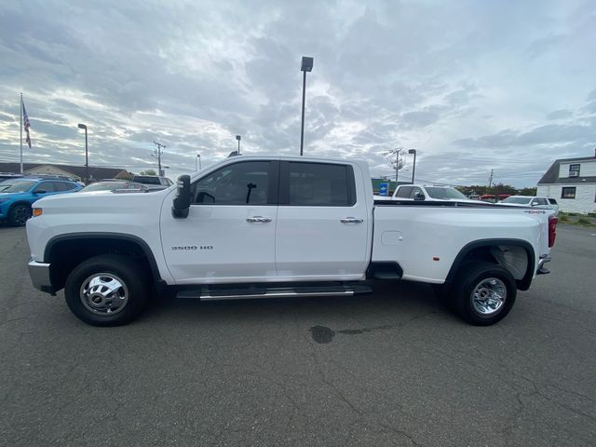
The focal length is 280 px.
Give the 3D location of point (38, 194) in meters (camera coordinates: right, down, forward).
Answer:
(-9.36, -1.06, 9.99)

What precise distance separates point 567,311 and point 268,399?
4.56 meters

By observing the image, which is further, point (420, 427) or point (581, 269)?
point (581, 269)

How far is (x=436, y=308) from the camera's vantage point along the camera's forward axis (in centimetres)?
401

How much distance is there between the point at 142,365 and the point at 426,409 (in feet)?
8.27

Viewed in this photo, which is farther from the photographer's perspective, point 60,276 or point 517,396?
point 60,276

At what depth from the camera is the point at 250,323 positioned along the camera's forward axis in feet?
11.1

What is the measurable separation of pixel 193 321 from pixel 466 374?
299 cm

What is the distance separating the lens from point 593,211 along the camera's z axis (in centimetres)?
2859

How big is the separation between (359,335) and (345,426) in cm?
127

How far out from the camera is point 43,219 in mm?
3049

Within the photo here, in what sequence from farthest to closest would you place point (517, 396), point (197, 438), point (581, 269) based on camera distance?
point (581, 269)
point (517, 396)
point (197, 438)

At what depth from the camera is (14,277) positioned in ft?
15.8

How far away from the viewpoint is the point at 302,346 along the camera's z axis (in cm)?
296

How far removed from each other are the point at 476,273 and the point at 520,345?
87 centimetres

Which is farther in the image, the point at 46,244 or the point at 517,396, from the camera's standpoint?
the point at 46,244

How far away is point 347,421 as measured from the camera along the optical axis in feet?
6.75

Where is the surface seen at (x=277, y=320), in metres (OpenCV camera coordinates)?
(-0.26, 1.23, 3.48)

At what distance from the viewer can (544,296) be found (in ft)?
15.1

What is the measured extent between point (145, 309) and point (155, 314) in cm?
20

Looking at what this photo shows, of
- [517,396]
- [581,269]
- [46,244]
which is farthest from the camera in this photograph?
[581,269]

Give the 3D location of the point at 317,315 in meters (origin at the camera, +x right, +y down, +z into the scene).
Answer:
(0.25, 1.22, 3.67)

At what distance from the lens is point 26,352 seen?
2736 mm
